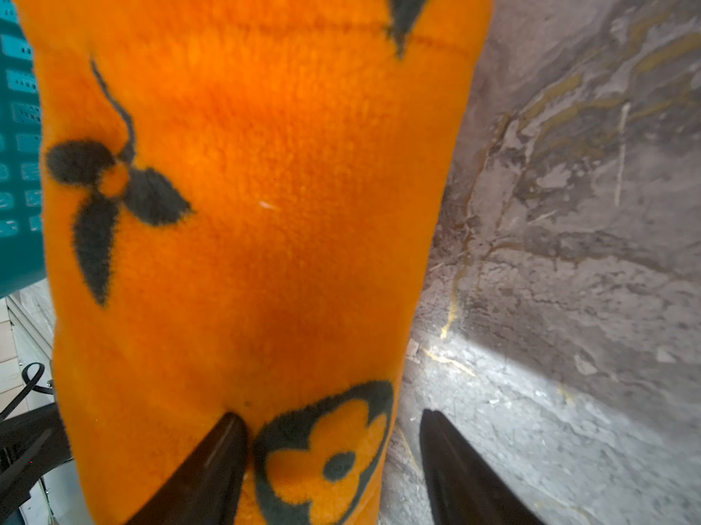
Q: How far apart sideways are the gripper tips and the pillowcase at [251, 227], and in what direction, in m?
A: left: 0.022
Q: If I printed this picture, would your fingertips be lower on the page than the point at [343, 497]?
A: no
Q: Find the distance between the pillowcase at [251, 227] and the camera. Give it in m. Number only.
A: 0.072
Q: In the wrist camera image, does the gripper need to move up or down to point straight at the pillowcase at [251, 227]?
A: up
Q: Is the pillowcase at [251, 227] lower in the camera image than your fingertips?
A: no
